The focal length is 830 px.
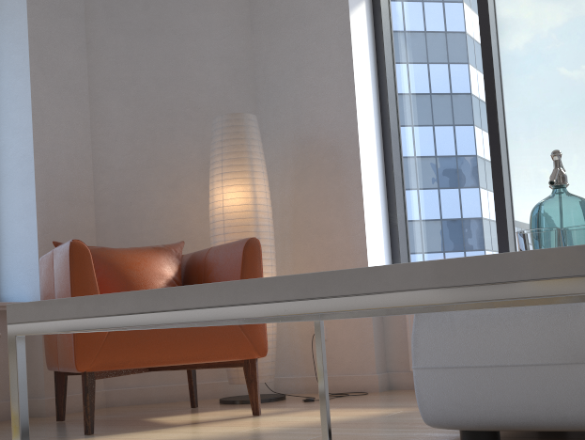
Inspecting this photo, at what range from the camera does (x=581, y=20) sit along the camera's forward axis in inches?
183

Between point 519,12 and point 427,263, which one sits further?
point 519,12

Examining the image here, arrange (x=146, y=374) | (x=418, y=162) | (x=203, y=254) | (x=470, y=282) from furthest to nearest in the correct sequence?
(x=418, y=162) → (x=146, y=374) → (x=203, y=254) → (x=470, y=282)

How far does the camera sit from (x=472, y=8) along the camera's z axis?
4.94 m

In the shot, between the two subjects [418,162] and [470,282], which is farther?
[418,162]

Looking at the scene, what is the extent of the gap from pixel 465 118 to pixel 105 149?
2078 millimetres

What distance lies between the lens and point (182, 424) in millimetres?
3463

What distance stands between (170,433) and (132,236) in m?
1.81

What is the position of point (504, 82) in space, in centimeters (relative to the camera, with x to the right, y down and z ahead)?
(118, -77, 482)

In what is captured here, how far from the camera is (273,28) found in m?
5.04

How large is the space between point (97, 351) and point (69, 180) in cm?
154

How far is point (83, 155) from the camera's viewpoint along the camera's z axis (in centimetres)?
469

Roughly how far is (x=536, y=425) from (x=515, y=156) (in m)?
2.63

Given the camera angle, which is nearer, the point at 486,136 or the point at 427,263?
the point at 427,263

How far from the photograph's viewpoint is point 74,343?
3260 millimetres

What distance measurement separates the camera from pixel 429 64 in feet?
16.6

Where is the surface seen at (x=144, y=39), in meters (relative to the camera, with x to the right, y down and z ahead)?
(-0.88, -1.06, 4.93)

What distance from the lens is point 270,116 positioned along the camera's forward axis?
5.00m

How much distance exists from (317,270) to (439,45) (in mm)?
1508

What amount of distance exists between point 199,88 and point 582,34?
7.01ft

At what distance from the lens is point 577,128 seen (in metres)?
4.61

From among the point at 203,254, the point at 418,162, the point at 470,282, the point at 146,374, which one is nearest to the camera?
the point at 470,282

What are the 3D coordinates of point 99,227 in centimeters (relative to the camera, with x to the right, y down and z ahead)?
(-110, 4, 470)
